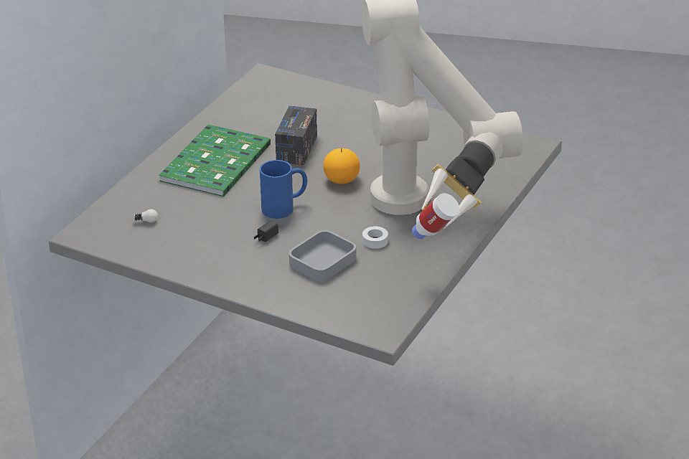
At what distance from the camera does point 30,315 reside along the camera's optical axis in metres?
3.435

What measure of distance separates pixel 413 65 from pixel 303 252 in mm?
445

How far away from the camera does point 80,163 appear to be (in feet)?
11.313

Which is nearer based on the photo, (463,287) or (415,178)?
(415,178)

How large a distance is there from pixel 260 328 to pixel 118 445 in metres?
0.563

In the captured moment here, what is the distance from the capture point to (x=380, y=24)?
10.376ft

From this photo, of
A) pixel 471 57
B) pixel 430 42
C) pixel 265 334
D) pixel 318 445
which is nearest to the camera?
pixel 430 42

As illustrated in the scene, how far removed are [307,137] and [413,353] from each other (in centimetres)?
87.4

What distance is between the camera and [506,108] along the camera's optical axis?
513.5 cm

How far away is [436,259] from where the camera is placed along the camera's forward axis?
3171mm

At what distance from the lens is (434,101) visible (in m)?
5.177

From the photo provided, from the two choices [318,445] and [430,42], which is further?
[318,445]

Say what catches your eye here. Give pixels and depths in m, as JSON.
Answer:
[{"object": "bulb", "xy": [147, 216], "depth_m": 3.271}, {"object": "box", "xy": [296, 135], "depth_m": 3.431}]

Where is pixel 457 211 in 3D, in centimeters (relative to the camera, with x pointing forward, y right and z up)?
(299.9, 21.7, 3.5)

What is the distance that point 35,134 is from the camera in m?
3.270

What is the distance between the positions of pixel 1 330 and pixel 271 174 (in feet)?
4.078

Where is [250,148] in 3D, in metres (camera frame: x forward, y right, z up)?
(3.496, -0.210, 0.181)

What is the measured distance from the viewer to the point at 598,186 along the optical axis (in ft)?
15.591
